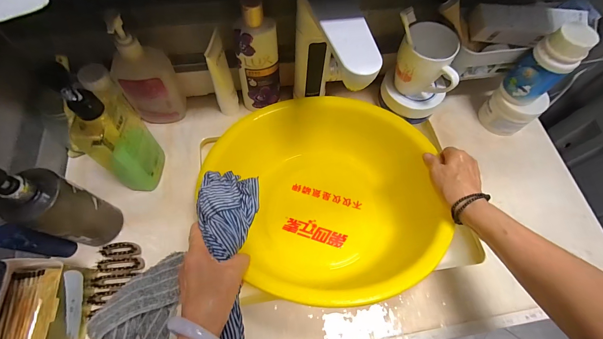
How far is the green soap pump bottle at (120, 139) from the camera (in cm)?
41.5
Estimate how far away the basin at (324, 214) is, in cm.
48.1
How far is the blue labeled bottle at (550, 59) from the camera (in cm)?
45.6
